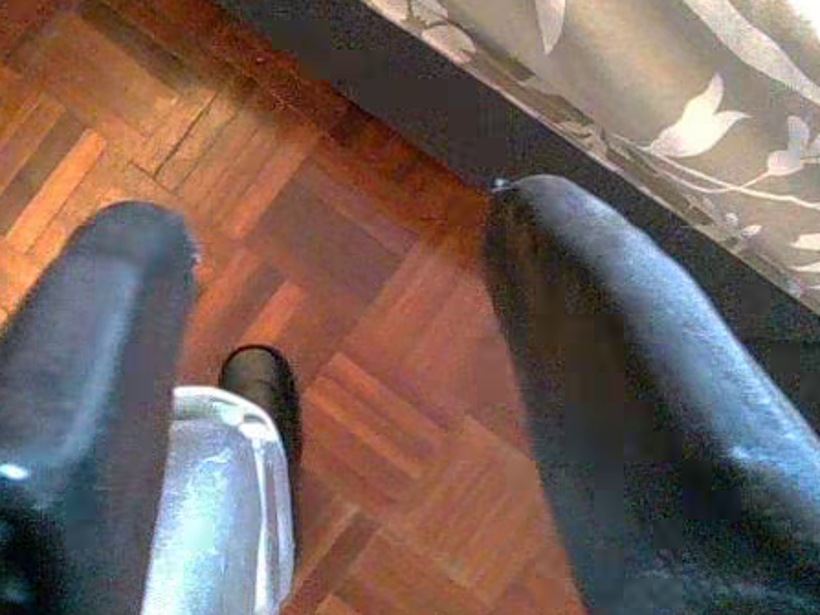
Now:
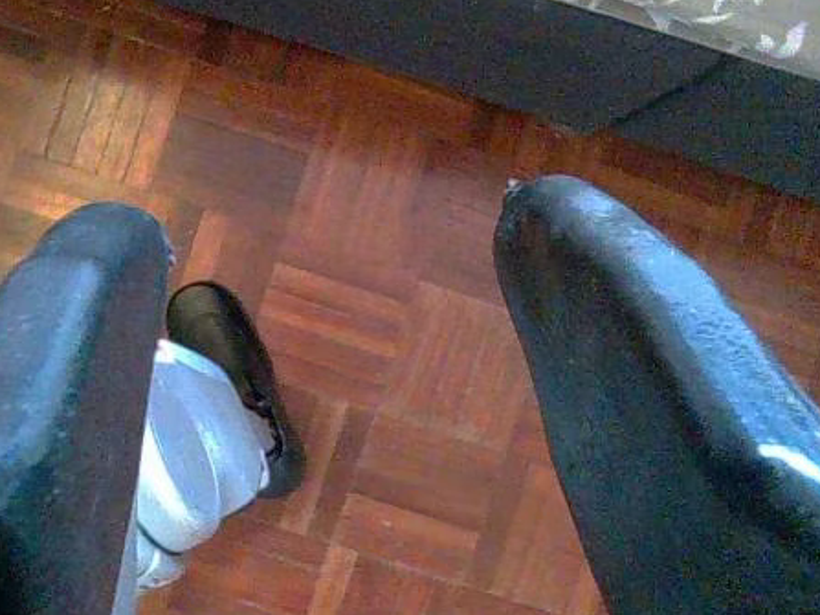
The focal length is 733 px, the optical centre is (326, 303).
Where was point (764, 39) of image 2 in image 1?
out of view
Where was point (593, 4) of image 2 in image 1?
[735, 249]
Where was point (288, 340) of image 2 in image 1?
[324, 430]
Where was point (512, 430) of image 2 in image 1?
[506, 587]
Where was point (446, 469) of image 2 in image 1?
[430, 602]
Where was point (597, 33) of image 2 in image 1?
[730, 274]
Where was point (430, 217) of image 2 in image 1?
[496, 357]
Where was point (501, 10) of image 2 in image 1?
[645, 219]
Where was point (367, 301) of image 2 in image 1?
[409, 417]
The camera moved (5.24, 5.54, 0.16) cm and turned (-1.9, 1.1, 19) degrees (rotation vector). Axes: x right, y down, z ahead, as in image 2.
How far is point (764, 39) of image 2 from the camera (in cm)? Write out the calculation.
Same point in image 1: out of view, so can't triangulate
Depth ≈ 39.4 cm
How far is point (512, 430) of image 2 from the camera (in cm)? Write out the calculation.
Same point in image 1: (506, 587)
Lens distortion: small
Corrected for the turn = (506, 587) rotated by (1.9, -1.1, -19) degrees = (567, 488)
Disparity in y = 488 - 430 = 58 px
Pixels from centre = 488 - 303 = 185 px
Depth = (focal length * move down - pixels from centre * move ahead) / disparity = (733 * 5.54 - 185 * 0.16) / 58 = (4060.82 - 29.6) / 58 = 4031.22 / 58 = 69.5 cm
